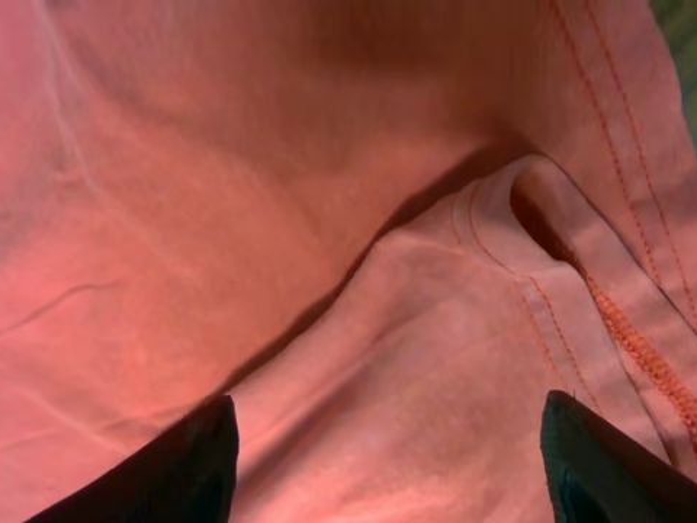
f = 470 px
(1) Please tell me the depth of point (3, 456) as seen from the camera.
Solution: 27.9 centimetres
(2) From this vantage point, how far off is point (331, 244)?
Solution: 15.5 centimetres
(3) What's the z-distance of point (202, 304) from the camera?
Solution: 18.4 centimetres
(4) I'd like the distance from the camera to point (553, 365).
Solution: 14.5 centimetres
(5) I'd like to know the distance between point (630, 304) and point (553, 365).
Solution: 3.1 centimetres
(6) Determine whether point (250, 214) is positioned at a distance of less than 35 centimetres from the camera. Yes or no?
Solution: yes
